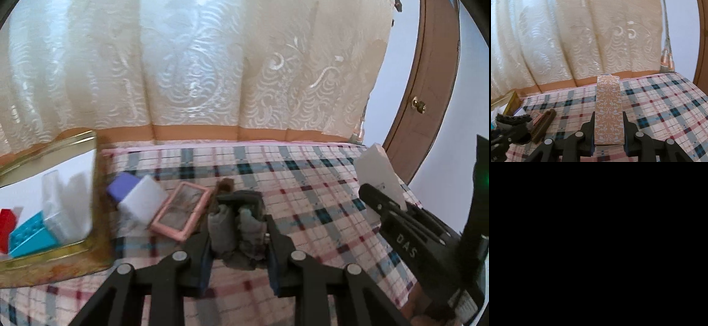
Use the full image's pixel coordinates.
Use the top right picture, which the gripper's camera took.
How about the patterned box near x=608, y=106, does it exceed 59 mm across? Format: JSON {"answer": false}
Which has more distance from the camera: the cream curtain near x=573, y=31 or the patterned box near x=608, y=106? Format: JSON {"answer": "cream curtain"}
